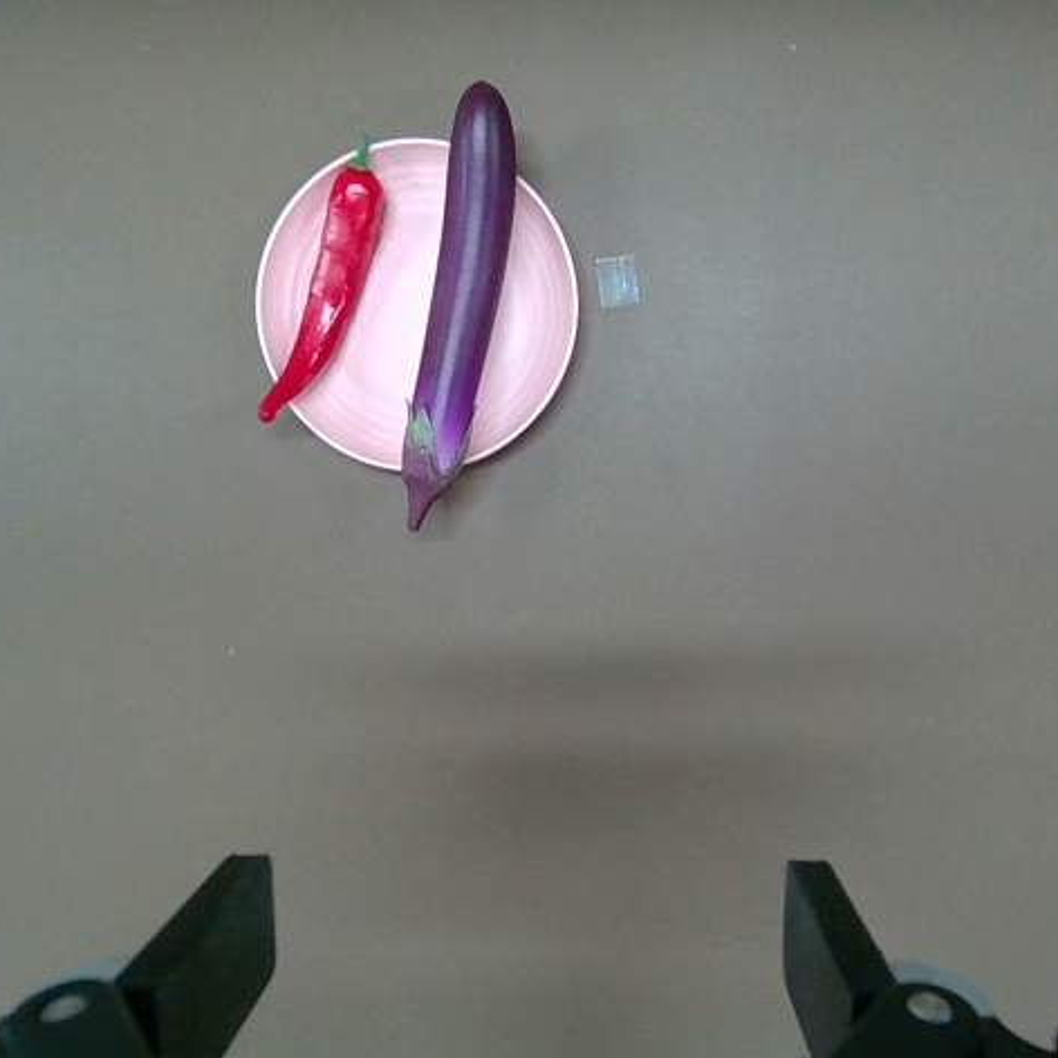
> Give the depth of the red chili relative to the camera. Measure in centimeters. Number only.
51.4
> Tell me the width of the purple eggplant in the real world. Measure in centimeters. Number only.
3.6
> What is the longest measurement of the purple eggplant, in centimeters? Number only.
23.6
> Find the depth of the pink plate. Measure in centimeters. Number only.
55.1
